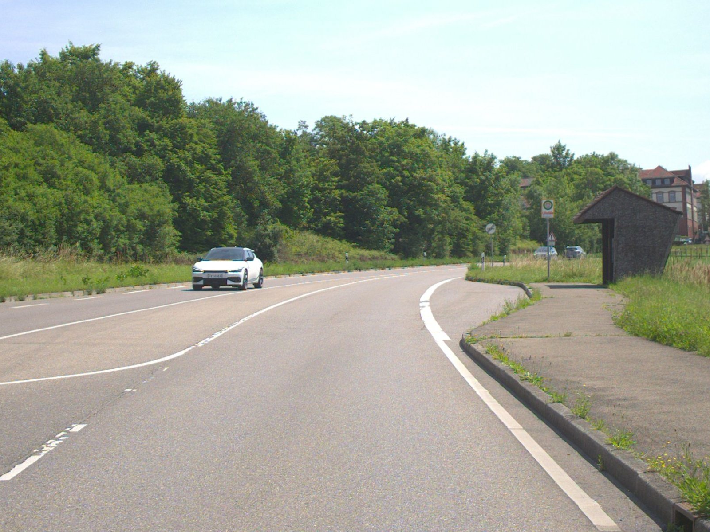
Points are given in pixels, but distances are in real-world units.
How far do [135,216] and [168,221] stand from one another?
14.4 feet

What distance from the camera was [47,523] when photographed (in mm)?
8365

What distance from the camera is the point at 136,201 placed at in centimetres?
7531

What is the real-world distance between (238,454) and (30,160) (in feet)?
181

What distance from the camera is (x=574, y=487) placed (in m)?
9.57

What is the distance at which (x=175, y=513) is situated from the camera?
340 inches

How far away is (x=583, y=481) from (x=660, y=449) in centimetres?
68

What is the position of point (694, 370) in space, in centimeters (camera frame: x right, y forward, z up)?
(354, 1590, -109)

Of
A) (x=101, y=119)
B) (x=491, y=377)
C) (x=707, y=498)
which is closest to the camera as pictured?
(x=707, y=498)

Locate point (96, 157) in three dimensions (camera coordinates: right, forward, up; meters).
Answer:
(-12.71, 74.79, 5.30)

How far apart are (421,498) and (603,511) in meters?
1.13

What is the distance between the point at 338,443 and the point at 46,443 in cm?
225

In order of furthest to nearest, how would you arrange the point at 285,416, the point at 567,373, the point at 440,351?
the point at 440,351
the point at 567,373
the point at 285,416

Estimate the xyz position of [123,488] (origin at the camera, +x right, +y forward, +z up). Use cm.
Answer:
(-144, 943, -137)

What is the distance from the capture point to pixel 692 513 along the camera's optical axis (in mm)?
7948

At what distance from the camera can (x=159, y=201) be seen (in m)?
77.2

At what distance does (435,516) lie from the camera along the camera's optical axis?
862 cm

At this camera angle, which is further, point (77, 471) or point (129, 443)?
point (129, 443)

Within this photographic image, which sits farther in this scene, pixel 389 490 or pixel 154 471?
pixel 154 471

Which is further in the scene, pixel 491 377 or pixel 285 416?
pixel 491 377

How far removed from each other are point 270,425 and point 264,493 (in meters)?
3.50

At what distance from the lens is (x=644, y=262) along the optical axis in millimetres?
46966

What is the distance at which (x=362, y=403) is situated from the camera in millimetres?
14560
